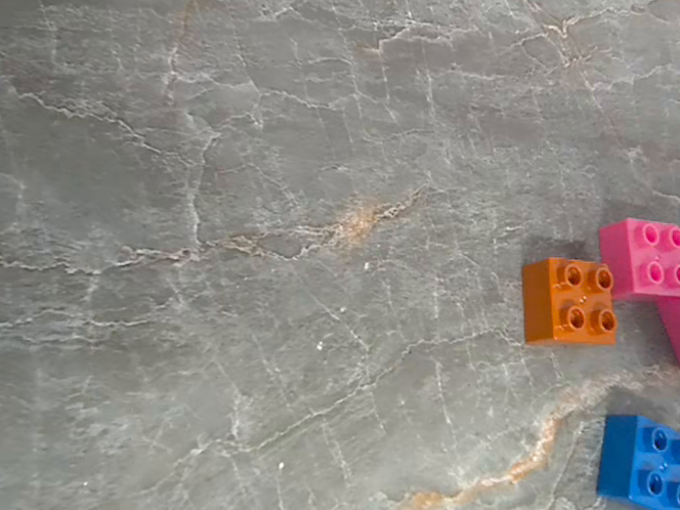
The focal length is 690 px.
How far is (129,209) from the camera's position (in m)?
0.238

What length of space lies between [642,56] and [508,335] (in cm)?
17.1

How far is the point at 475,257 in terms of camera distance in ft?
0.945

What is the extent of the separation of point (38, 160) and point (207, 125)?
5.7 cm

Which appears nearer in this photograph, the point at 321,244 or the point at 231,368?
the point at 231,368

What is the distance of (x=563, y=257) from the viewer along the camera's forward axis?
30.6 cm

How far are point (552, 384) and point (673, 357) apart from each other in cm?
7.4

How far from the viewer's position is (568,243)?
0.309 metres

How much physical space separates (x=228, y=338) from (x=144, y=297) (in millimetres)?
31

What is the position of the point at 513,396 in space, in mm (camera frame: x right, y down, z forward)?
(72, 54, 283)

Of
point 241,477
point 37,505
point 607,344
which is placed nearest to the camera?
point 37,505

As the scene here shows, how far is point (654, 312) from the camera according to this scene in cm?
32.1

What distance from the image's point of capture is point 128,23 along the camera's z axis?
250 mm

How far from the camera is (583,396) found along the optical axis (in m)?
0.296

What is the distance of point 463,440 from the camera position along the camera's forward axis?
0.887 ft

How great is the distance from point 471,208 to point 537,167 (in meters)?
0.043

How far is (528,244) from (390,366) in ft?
0.279

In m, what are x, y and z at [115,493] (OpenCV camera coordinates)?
(-0.068, 0.067, 0.222)

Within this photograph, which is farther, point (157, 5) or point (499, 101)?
point (499, 101)

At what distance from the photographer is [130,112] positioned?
0.801 feet

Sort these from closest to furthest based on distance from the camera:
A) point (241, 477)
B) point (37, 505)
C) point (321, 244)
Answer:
point (37, 505)
point (241, 477)
point (321, 244)

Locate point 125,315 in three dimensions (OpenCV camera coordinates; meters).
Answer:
(-0.069, 0.018, 0.232)
